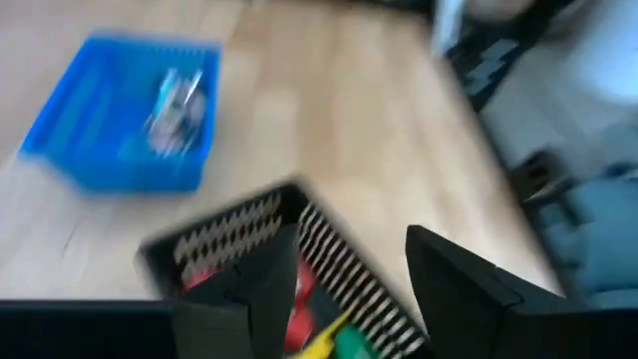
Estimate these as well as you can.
1. What's the sideways correction so the jaws line up with the black basket located at (x=220, y=237)? Reply in plain English.
Roughly 3.1 inches to the left for the black basket located at (x=220, y=237).
2. tcp to the black basket located at (x=220, y=237) along the approach axis, how far
Reply in plain English.
3.7 inches along the approach axis.
